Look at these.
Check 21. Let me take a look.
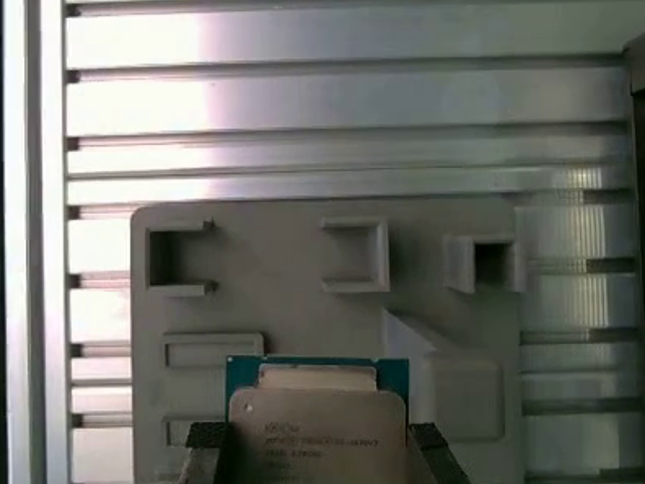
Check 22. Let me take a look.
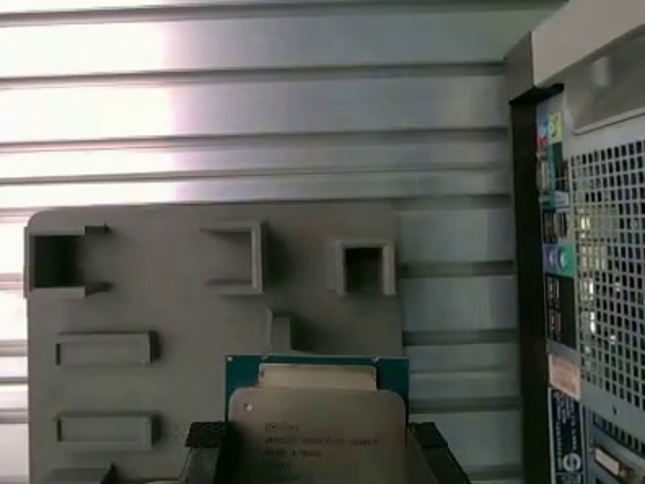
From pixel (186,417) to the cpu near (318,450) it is 9.5 in.
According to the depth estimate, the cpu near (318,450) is 6.2 in from the camera.
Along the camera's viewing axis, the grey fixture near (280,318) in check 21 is 14.5 in out.
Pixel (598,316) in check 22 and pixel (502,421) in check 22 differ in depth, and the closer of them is pixel (598,316) in check 22.
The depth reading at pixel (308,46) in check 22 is 15.1 in.
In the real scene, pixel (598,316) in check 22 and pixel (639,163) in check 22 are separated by 3.2 in, point to point.
